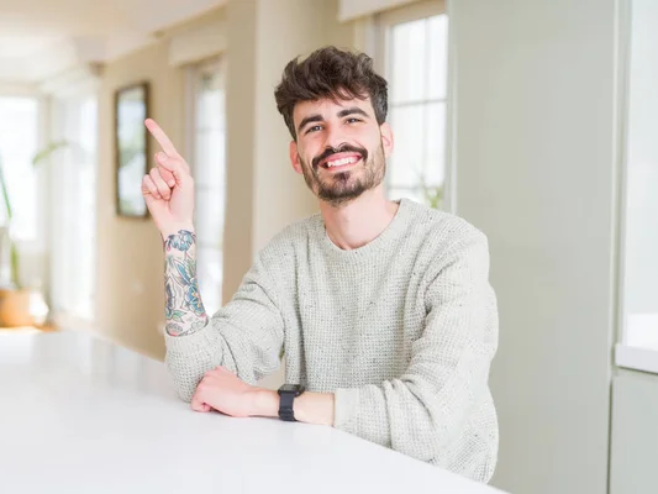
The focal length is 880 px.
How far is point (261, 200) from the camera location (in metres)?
4.30

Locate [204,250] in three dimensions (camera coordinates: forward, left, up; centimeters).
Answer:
(599, 85, -2)

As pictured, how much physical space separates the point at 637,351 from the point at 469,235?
88cm

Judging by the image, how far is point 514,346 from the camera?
2.68 meters

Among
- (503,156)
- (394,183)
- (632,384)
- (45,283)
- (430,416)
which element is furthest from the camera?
(45,283)

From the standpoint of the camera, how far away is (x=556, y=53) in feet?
8.29

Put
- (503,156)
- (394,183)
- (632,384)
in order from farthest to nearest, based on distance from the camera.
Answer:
(394,183) > (503,156) > (632,384)

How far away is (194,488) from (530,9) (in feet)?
6.60

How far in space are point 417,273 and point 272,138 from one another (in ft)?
9.05

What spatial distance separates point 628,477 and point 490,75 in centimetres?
126

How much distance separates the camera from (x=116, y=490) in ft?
3.47

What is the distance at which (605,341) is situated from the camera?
2392mm

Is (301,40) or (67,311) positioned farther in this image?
(67,311)

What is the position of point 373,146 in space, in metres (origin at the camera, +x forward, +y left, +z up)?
(1.74, -0.09, 0.20)

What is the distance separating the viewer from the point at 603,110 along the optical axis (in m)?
2.38

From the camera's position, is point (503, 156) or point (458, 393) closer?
point (458, 393)

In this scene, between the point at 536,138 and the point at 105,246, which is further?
the point at 105,246

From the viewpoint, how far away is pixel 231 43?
4528mm

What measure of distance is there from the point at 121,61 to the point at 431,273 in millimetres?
6137

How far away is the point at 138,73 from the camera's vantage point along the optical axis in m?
6.84

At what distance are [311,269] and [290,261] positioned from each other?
0.06 metres

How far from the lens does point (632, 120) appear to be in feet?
7.67

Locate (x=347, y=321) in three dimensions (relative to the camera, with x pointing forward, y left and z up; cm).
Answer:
(177, -4, -15)
